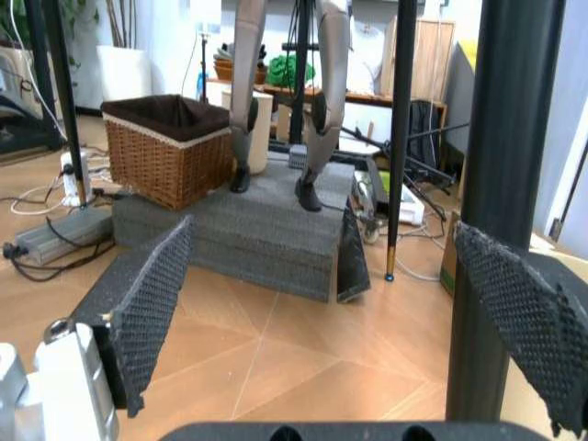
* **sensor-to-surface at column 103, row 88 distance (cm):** 236.0
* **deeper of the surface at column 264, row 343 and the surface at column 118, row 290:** surface at column 264, row 343
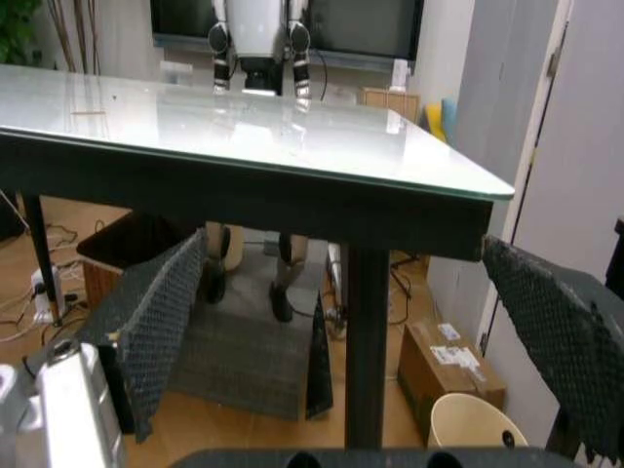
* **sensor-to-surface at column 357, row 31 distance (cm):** 216.4
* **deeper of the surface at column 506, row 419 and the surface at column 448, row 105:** surface at column 448, row 105
